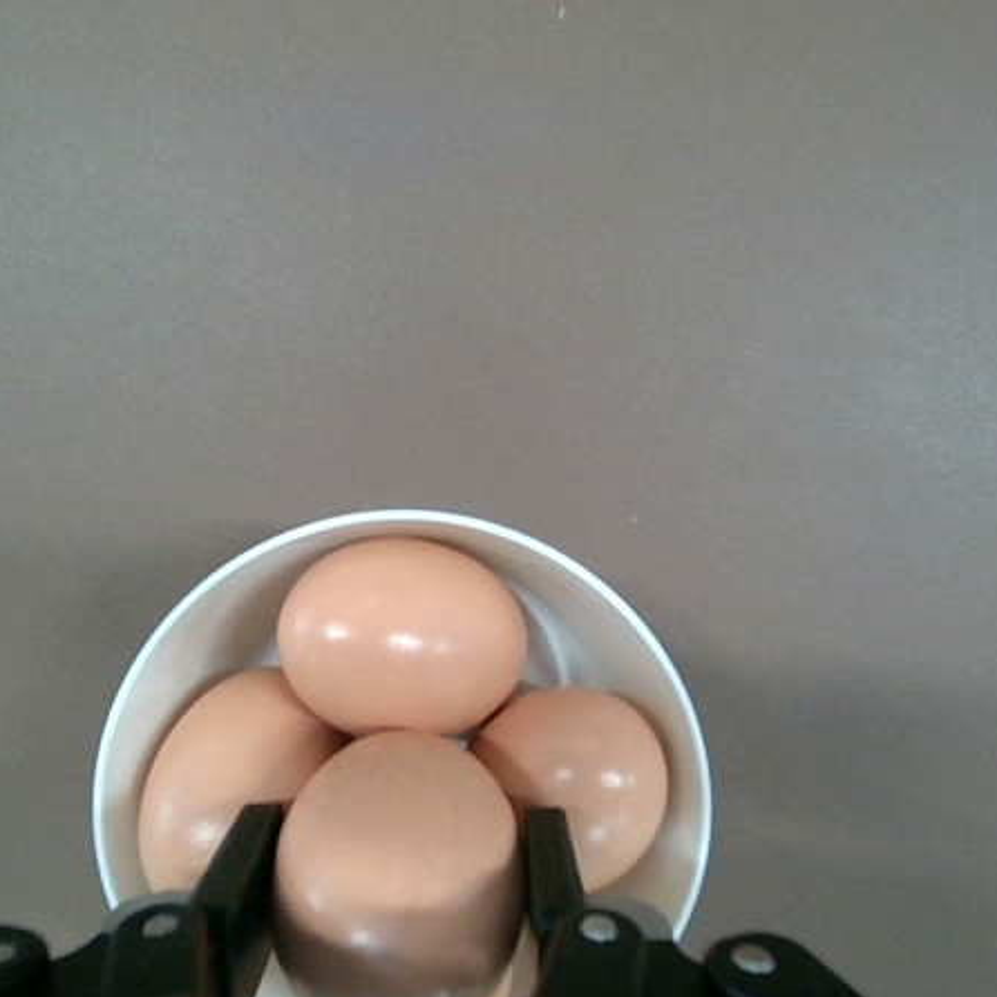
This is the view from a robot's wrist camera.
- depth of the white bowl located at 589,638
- I'd estimate 18.7cm.
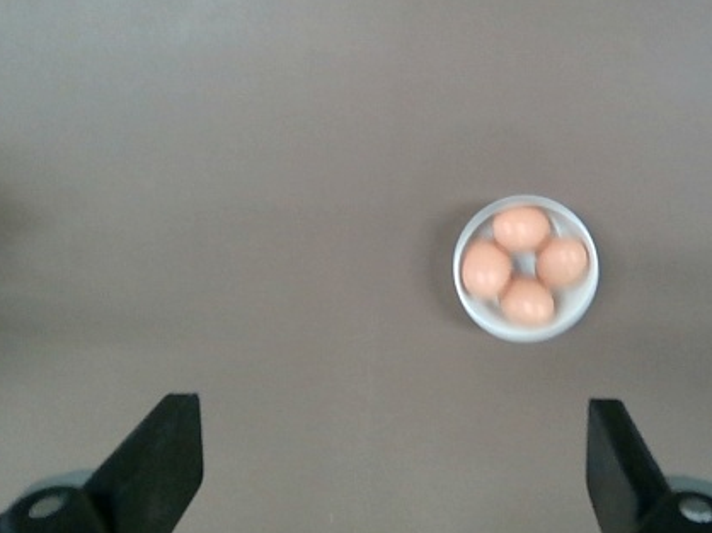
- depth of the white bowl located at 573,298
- I'd estimate 55.5cm.
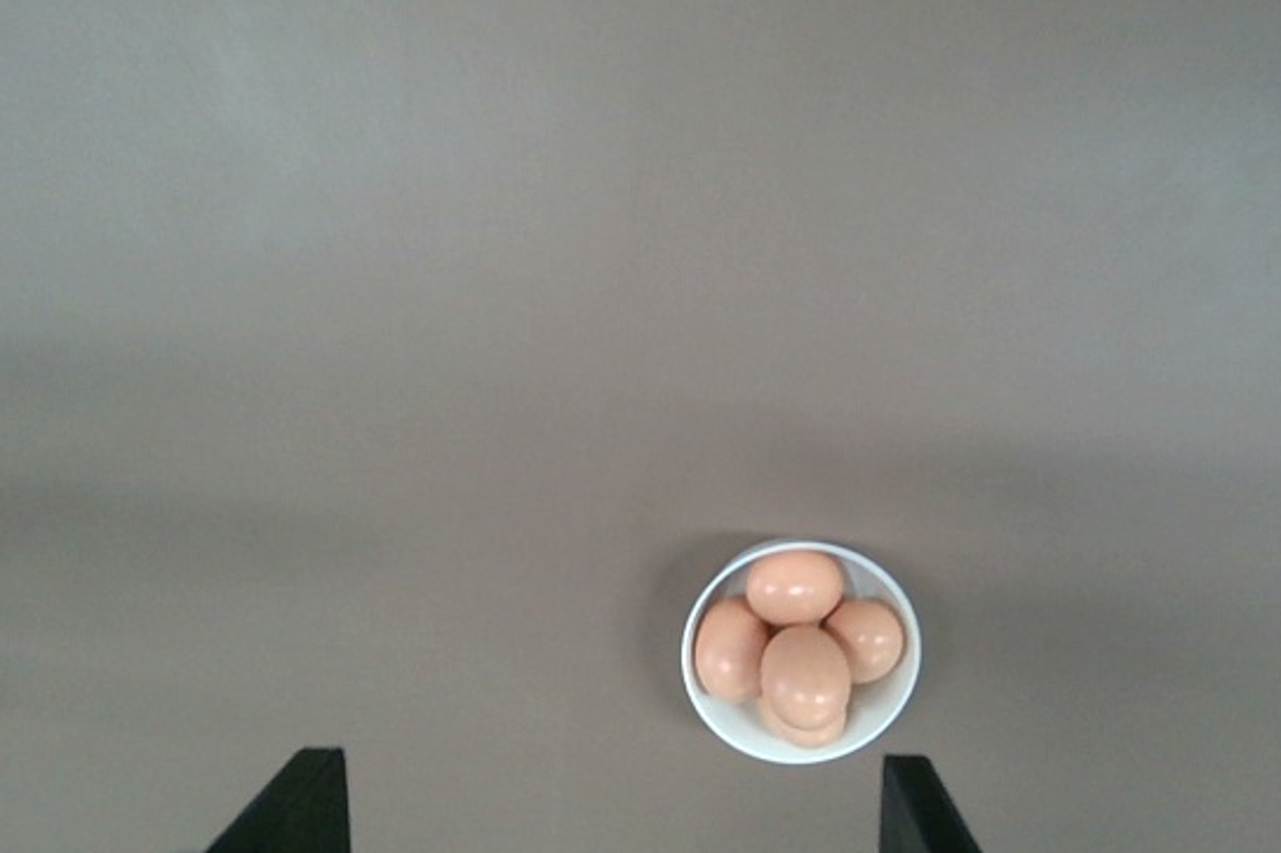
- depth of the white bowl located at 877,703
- I'd estimate 47.3cm.
